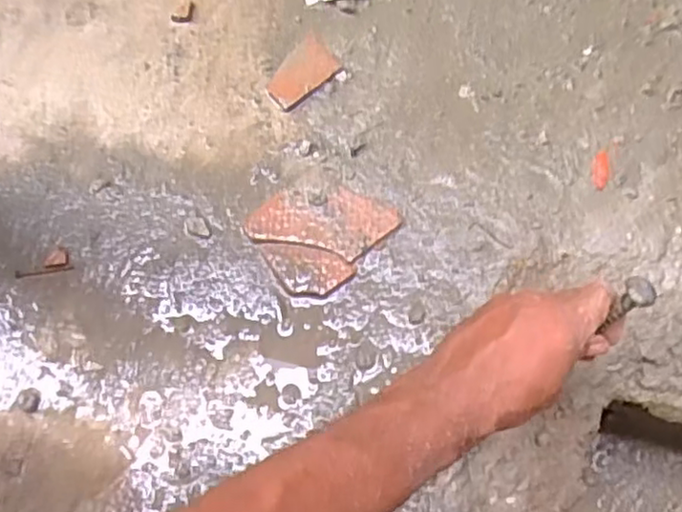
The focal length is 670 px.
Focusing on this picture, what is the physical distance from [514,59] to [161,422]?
0.455 metres

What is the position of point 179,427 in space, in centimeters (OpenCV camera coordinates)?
(-12.8, 13.5, 52.5)

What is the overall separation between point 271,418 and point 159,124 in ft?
0.968

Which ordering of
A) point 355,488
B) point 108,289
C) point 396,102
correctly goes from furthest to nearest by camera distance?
1. point 396,102
2. point 108,289
3. point 355,488

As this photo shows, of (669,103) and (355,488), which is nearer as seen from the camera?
(355,488)

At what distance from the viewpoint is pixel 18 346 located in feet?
1.811

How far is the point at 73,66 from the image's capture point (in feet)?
2.143

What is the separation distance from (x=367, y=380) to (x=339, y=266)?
0.325ft

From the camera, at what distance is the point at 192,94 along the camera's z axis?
2.090 ft

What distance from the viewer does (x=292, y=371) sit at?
53.9 cm

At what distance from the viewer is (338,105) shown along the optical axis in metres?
0.625

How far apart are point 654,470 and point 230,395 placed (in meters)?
0.485

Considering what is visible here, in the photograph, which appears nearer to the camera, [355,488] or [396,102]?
[355,488]

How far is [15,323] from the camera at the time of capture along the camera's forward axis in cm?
55.9

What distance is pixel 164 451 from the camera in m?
0.518

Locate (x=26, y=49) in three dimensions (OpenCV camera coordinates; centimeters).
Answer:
(-31.3, -20.6, 66.2)

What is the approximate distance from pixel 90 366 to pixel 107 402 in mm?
34

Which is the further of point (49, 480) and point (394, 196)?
point (394, 196)

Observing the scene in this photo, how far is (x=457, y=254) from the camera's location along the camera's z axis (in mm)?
571

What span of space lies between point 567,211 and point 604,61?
0.162m

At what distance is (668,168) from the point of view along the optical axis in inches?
23.28

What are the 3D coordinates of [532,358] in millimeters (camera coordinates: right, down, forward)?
(112, 60, 388)

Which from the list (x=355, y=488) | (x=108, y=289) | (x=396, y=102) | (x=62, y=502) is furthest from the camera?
(x=396, y=102)
